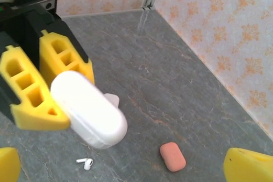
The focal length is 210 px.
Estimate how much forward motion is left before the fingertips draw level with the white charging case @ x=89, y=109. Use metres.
0.041 m
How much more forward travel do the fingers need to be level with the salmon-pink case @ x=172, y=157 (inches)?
10.0 in
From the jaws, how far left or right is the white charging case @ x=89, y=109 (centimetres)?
2.1 cm left
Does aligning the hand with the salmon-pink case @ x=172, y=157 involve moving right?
yes
